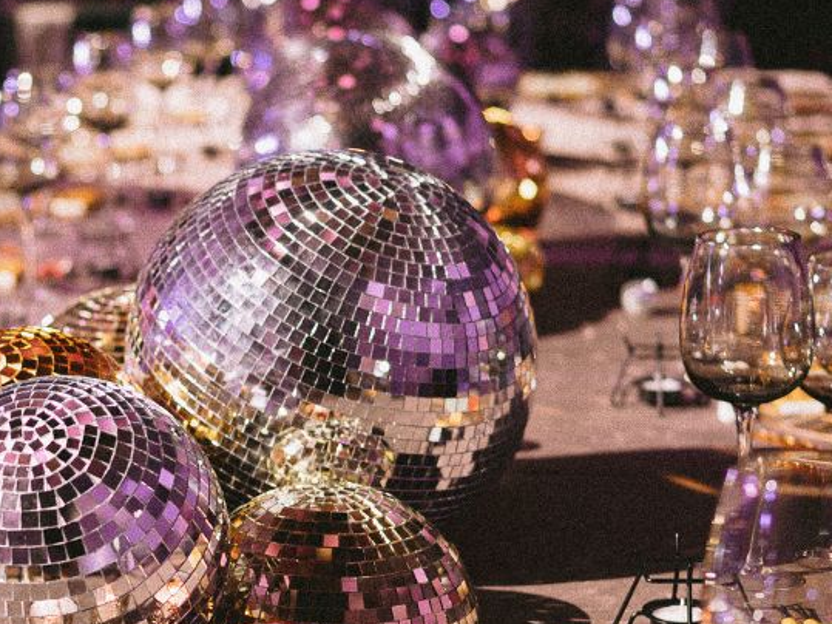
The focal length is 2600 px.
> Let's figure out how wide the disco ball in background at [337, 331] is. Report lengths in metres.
0.27
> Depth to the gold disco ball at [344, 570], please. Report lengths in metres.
1.61
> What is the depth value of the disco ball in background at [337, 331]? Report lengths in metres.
1.74
